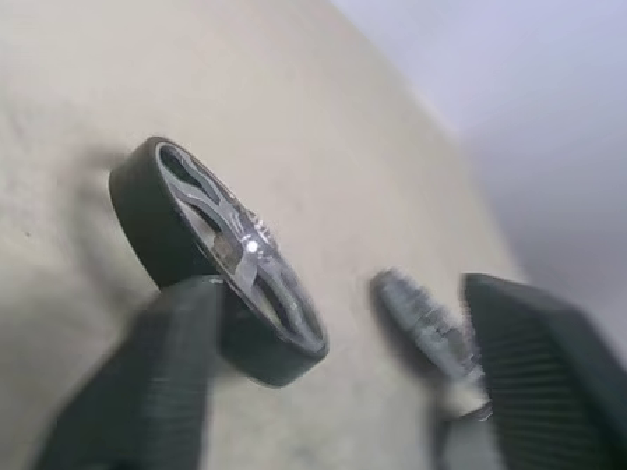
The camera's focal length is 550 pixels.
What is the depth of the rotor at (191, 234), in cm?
14.7
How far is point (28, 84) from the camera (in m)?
0.148
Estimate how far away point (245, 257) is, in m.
0.180
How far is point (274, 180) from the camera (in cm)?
24.2
